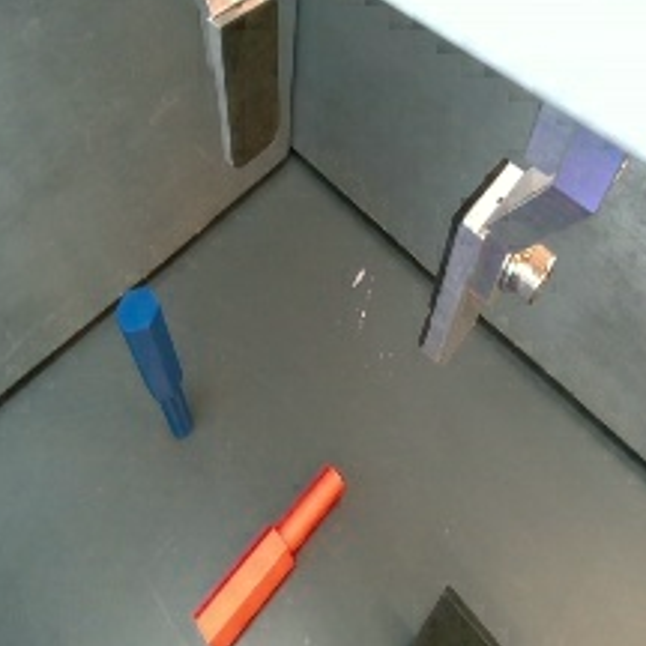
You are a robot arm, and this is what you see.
- the surface at (73, 515) depth value: 286 mm
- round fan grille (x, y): not in view
- red peg pixel: (270, 563)
